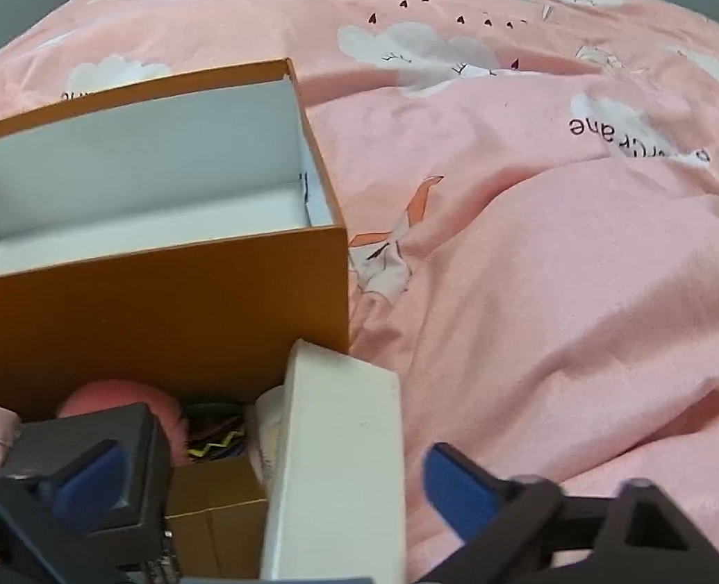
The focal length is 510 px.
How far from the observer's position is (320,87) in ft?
1.666

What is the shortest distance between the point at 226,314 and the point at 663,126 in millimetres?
456

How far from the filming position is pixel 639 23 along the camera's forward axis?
78.6cm

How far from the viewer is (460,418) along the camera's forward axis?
0.225 meters

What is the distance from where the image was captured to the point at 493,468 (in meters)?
0.204

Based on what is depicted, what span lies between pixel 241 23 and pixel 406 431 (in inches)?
19.74

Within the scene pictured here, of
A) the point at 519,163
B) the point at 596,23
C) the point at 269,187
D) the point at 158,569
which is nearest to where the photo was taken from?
the point at 158,569

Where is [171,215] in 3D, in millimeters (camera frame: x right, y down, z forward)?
(-156, -66, 415)

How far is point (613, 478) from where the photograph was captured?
172 millimetres

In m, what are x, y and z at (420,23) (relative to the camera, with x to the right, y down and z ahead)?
(0.087, -0.334, 0.588)

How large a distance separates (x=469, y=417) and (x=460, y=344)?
0.144ft

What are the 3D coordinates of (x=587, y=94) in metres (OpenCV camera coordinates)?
(0.224, -0.188, 0.441)

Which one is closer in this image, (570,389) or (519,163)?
(570,389)

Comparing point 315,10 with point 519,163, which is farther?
point 315,10

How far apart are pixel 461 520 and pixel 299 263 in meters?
0.144

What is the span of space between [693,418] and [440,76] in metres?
0.477

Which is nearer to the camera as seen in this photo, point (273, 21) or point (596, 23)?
point (273, 21)

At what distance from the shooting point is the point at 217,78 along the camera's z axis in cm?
35.8

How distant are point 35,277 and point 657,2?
46.21 inches

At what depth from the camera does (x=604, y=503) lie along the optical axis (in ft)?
0.271

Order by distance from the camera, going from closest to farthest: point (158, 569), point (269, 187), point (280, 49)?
point (158, 569)
point (269, 187)
point (280, 49)

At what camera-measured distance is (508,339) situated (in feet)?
0.754

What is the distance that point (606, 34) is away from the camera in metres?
0.728
